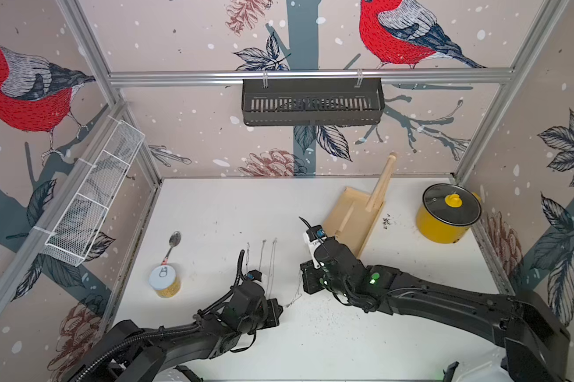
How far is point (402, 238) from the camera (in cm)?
105.9
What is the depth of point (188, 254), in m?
1.039
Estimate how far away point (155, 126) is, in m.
1.091
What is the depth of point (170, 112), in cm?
105.8
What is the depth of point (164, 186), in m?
1.224
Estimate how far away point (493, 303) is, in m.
0.464
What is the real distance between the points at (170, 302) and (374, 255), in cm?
63.6
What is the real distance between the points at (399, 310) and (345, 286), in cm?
10.3
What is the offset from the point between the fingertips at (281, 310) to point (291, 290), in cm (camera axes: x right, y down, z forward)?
2.8, -4.2, 4.9
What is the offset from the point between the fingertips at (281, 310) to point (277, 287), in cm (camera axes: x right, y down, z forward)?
-1.4, -4.6, 6.8
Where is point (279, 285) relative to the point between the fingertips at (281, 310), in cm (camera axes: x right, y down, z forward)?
-0.7, -5.0, 6.6
